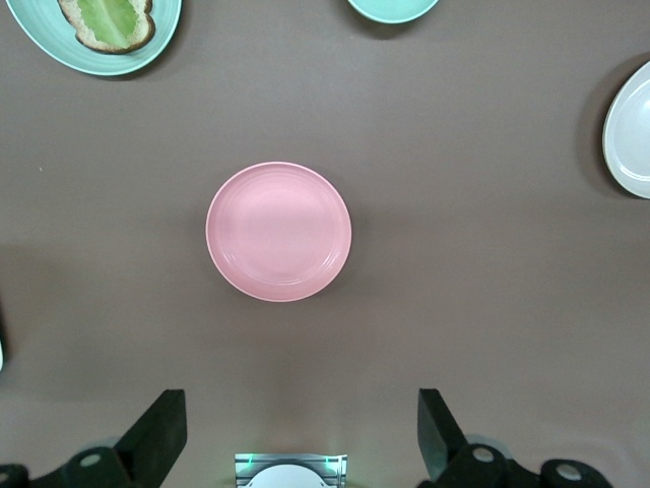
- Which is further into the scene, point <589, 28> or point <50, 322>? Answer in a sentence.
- Point <50, 322> is more distant.
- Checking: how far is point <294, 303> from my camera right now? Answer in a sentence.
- The depth is 0.601m.
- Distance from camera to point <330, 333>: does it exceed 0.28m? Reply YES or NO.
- YES
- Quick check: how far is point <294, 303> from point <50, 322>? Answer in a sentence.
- My estimate is 0.370m.
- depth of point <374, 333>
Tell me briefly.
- Maybe 0.622m.
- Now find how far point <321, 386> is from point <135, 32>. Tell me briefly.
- Around 0.564m, point to point.
